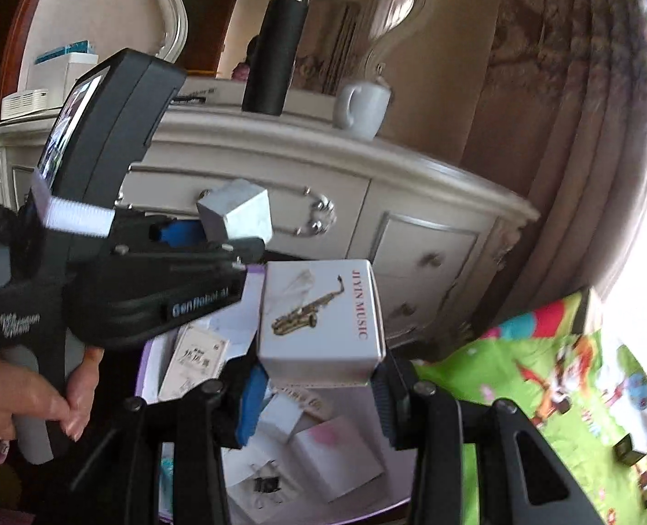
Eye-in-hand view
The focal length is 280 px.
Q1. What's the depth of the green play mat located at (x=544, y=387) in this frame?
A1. About 26.8cm.

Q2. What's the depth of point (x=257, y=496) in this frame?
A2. About 20.0cm.

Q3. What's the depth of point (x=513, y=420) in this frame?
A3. About 5.8cm.

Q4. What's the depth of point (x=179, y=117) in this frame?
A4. About 29.7cm.

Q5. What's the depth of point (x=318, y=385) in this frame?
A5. About 10.9cm.

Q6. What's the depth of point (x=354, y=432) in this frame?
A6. About 27.6cm.

